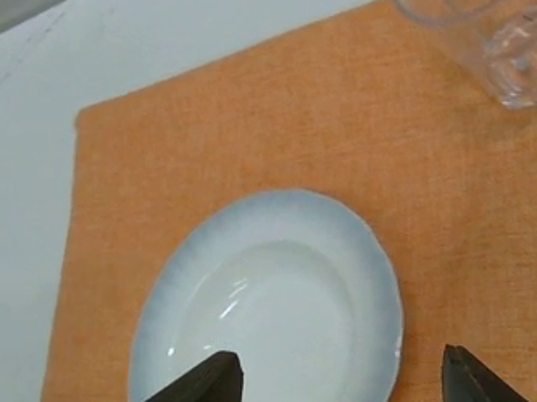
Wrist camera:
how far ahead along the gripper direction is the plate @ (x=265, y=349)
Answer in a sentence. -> The fingertips would draw level with the plate @ (x=265, y=349) after a forward move of 12.6 cm.
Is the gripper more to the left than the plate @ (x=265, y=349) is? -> No
